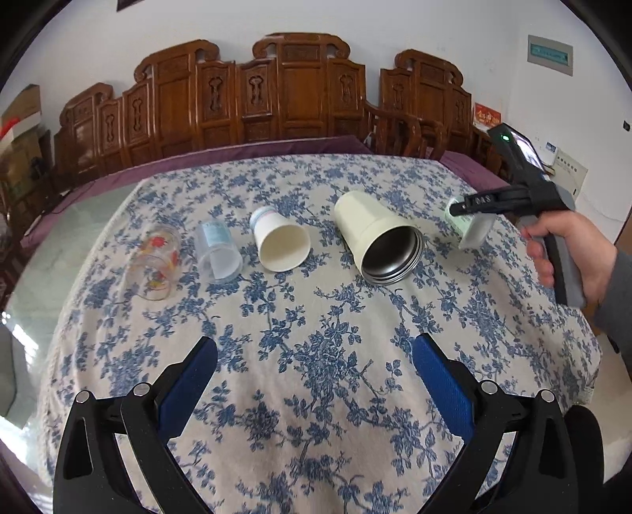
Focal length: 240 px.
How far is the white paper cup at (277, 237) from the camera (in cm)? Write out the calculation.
Actual size ≈ 6.8 cm
Opposite edges: (255, 244), (307, 230)
Size in pixels = sqrt((307 - 255)^2 + (244 - 230)^2) = 54 px
Distance = focal length * actual size / size in pixels = 240 * 6.8 / 54 = 30.2 cm
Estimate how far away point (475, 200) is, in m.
0.231
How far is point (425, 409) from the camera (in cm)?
19.7
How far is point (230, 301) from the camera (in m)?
0.287
